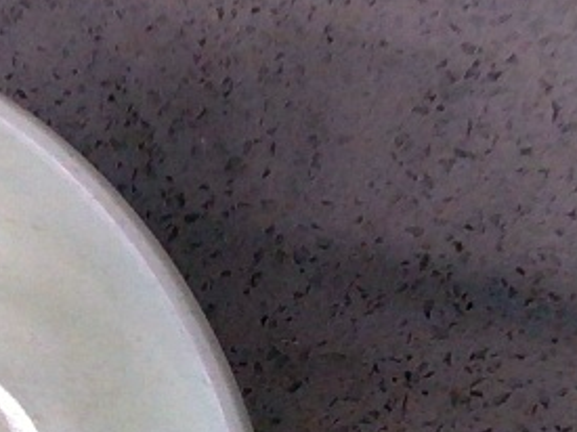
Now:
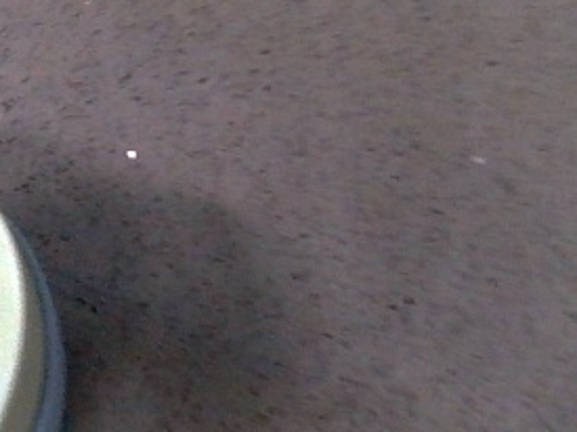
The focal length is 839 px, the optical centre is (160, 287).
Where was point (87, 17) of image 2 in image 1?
out of view
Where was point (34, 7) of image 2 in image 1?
out of view
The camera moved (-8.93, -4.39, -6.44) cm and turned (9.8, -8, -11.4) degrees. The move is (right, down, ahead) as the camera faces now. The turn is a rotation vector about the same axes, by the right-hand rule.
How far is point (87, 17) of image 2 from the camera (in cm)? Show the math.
Same point in image 1: out of view, so can't triangulate
Depth ≈ 32.5 cm
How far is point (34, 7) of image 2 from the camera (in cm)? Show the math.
Same point in image 1: out of view, so can't triangulate
Depth ≈ 33.3 cm
